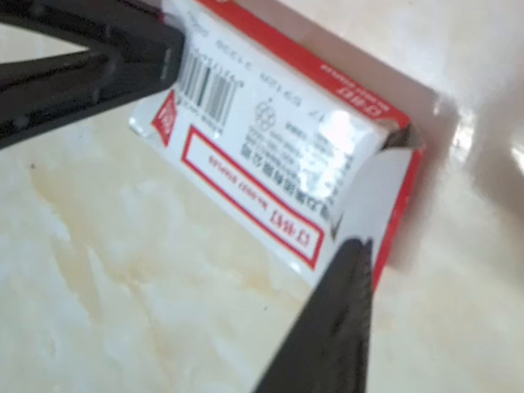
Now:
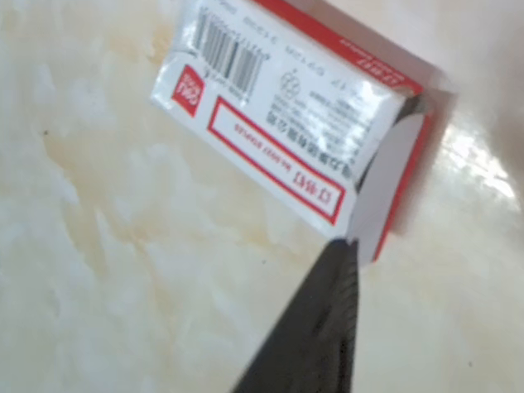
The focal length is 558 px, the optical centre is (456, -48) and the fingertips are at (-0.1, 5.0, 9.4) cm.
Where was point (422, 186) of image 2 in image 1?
[425, 227]
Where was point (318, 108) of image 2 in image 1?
[294, 142]
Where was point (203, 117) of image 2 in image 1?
[176, 147]
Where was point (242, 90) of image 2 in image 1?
[215, 120]
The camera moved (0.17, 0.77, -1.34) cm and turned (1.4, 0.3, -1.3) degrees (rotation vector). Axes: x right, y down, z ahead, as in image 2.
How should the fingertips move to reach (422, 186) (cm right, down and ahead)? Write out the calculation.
In image 1: (425, 227)
Lens distortion: small
Corrected for the turn = (425, 227) rotated by (-1.4, -0.3, 1.3) degrees = (415, 243)
Shift in y = 243 − 186 = 57 px
Pixels from centre = 243 − (-48) = 291 px
Depth = (focal length × move down − pixels from centre × move ahead) / shift = (558 × 0.77 − 291 × (-1.34)) / 57 = (429.66 − (-389.94)) / 57 = 819.6 / 57 = 14.4 cm
Right of the camera ≈ -0.9 cm
Down from the camera ≈ 5.7 cm
Offset = (right, down, depth) − fingertips = (-0.9, 5.7, 14.4) − (-0.1, 5.0, 9.4) = (-0.8, 0.7, 5.0) cm
Between the fingers? no
